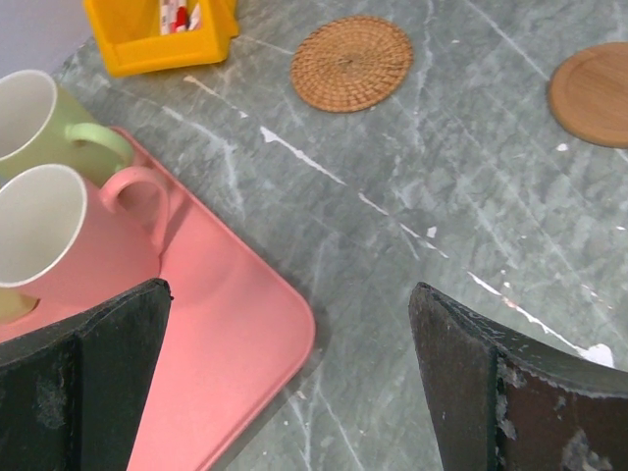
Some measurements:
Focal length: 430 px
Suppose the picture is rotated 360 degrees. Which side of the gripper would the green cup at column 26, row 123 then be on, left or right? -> left
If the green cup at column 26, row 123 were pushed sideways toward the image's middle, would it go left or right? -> right
